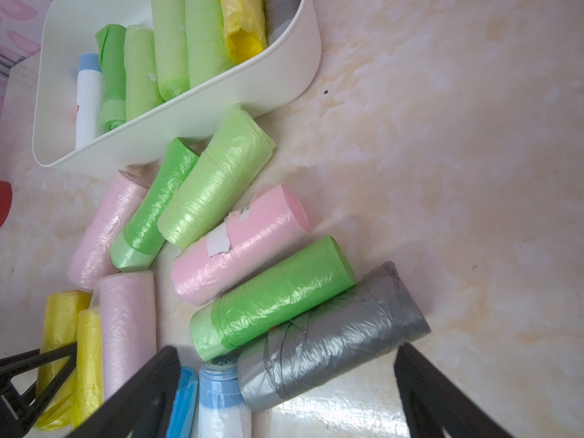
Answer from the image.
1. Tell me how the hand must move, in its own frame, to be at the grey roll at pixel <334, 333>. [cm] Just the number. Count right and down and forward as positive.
[3.6, 5.6, 5.9]
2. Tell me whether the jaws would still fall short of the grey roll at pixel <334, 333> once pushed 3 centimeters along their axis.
Yes.
